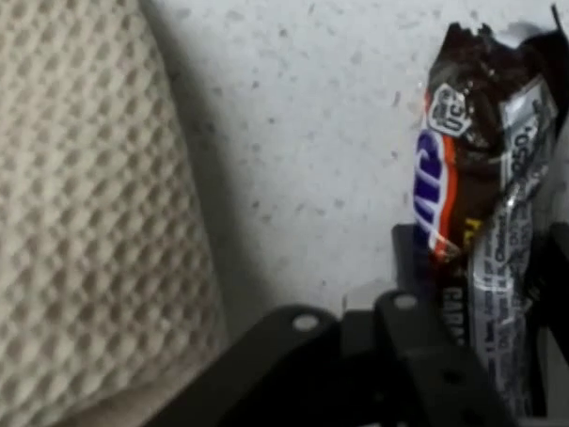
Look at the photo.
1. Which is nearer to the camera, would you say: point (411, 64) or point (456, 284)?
Point (456, 284) is closest.
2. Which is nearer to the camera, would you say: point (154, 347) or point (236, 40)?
Point (154, 347) is closest.
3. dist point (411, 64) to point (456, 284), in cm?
Close to 5.7cm.
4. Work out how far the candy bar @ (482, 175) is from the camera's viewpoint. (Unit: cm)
Looks like 13.8cm.
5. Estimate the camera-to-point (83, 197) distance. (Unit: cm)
It's 14.0cm away.
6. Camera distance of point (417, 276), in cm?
About 14.5cm.
